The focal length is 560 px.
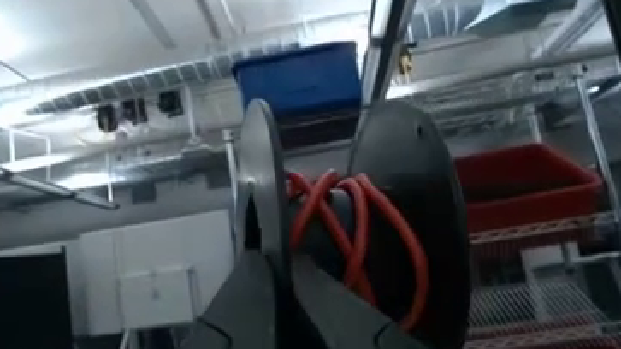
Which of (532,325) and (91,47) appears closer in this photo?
(532,325)

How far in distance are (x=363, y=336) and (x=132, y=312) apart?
186.70 inches

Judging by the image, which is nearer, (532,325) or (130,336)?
(532,325)

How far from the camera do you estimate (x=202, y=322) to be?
0.074m

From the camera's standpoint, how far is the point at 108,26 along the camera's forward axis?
3.618 metres

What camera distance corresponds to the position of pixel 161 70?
3.970 meters

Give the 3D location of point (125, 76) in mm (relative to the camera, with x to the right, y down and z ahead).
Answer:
(-1374, -730, 3974)

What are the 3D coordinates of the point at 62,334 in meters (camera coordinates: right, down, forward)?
(-1.887, 1.219, 3.972)

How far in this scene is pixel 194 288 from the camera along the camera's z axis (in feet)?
14.672

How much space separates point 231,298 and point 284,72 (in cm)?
184.0

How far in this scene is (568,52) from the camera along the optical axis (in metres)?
4.581

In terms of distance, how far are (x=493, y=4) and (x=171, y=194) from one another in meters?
3.175

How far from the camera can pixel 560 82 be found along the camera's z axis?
4853mm

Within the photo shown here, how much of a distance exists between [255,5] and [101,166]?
2.310 metres

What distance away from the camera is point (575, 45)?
4558mm

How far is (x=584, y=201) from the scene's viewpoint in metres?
1.804

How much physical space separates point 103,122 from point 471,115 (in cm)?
315.5

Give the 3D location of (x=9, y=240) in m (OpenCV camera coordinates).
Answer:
(-2.949, 0.646, 5.065)

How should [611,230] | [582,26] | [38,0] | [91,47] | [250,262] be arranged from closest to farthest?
[250,262] < [611,230] < [38,0] < [91,47] < [582,26]

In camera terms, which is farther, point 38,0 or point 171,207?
point 171,207

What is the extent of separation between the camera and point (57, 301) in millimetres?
4032

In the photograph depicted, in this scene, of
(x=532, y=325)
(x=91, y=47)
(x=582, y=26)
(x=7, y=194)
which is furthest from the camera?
(x=7, y=194)

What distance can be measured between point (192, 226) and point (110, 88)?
1338 mm
